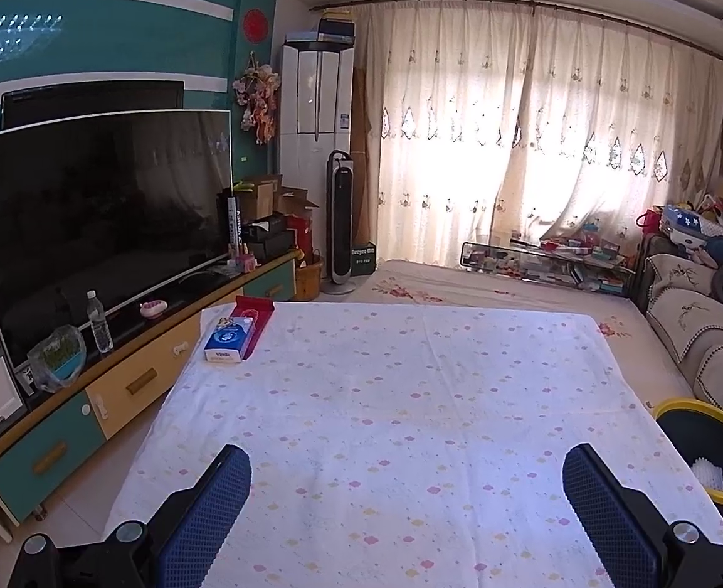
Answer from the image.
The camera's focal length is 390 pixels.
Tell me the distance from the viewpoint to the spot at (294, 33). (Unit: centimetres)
225.6 cm
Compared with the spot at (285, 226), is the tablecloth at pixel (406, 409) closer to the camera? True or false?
True
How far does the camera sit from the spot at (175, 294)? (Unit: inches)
65.0 in
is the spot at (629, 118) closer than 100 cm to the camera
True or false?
False
